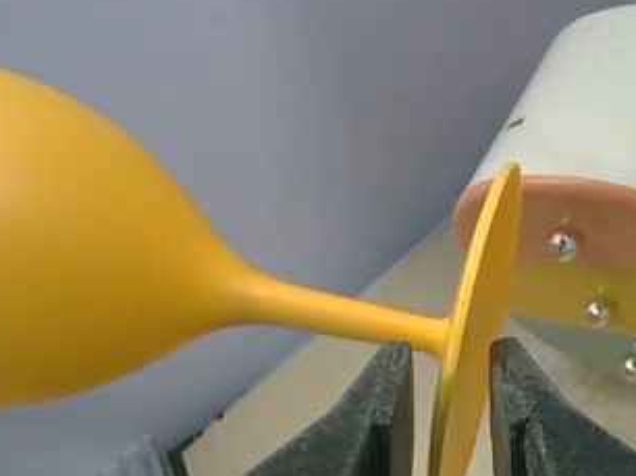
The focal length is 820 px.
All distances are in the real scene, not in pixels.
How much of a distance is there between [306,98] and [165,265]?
0.669m

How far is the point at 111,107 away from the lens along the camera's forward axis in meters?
0.771

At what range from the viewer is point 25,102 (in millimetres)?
185

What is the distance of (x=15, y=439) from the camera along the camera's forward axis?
898 millimetres

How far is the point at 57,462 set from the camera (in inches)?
36.64

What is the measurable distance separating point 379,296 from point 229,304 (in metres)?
0.724

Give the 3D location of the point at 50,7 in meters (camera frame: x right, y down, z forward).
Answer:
(-0.215, -0.189, 0.718)

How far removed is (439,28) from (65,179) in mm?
723

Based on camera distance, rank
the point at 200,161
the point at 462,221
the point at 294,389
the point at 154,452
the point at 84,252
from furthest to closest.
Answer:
the point at 154,452
the point at 294,389
the point at 200,161
the point at 462,221
the point at 84,252

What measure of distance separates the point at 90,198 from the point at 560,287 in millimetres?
439

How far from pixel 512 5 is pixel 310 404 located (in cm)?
47.4

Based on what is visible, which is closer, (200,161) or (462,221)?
(462,221)

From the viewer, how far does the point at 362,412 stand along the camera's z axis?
0.105 metres

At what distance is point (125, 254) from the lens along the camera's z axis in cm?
17.5

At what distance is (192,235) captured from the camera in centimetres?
18.3

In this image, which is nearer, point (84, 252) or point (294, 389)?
point (84, 252)

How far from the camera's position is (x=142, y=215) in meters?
0.179

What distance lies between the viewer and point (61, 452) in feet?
3.036

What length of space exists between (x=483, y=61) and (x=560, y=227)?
424mm

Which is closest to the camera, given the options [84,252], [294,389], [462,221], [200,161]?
[84,252]

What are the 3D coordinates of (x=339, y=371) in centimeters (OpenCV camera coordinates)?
(2.4, 13.9, 85.6)

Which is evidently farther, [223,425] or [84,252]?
[223,425]

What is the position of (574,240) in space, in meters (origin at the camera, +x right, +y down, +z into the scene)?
(0.162, 0.001, 0.500)
